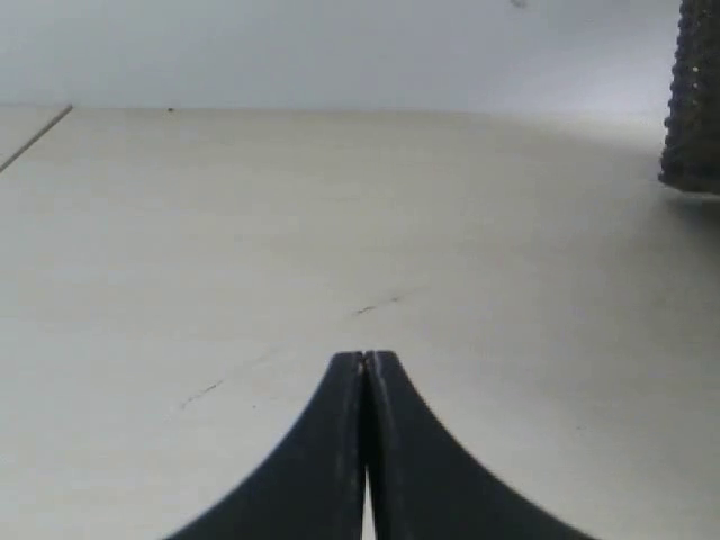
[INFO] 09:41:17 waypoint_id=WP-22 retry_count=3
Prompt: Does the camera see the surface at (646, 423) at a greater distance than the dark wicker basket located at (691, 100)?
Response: No.

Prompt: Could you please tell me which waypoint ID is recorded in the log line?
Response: WP-22

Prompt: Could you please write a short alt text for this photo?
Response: A gripper points out over a pale, mostly empty surface with a few dark marks, and a dark textured object is partly visible at the upper right.

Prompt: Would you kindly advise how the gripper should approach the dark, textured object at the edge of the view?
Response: Please move the camera to bring the whole object into view first, then close the jaws gently on its rim or side.

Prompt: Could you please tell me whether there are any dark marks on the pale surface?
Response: Yes, there are a few small dark marks on it.

